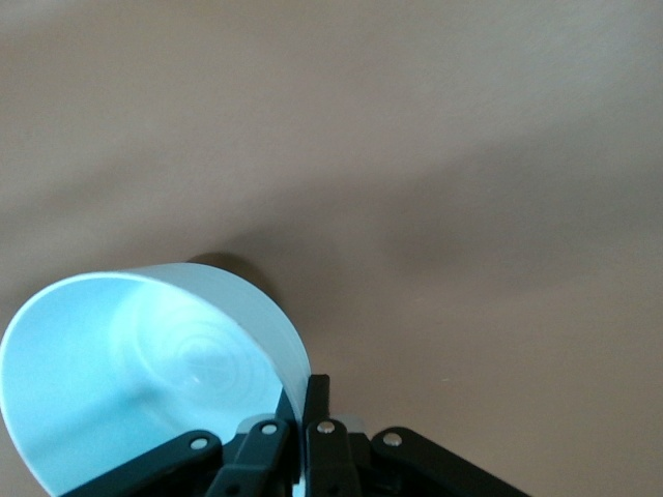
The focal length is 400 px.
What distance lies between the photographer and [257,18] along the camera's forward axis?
319 mm

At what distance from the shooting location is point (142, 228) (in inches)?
15.30

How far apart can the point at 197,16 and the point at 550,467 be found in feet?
1.671

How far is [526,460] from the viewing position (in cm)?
37.5

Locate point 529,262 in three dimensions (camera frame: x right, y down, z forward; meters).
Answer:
(0.161, 0.010, 0.328)

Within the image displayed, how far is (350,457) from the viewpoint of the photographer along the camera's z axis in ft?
0.328

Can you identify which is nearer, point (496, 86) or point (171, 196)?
point (496, 86)

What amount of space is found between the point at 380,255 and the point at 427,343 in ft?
0.305

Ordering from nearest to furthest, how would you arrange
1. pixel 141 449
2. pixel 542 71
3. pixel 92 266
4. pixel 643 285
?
pixel 141 449 < pixel 542 71 < pixel 643 285 < pixel 92 266

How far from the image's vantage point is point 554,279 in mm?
328

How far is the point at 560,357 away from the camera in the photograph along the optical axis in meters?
0.344

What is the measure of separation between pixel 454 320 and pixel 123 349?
0.269 m

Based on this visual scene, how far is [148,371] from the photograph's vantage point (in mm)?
182

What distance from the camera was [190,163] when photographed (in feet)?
1.188

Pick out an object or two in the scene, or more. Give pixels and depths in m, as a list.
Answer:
- light blue bowl [136,372]: 0.180 m

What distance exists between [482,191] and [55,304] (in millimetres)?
290

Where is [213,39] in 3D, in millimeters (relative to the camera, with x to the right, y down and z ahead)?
(-100, -175, 331)

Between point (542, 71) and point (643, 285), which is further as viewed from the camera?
point (643, 285)
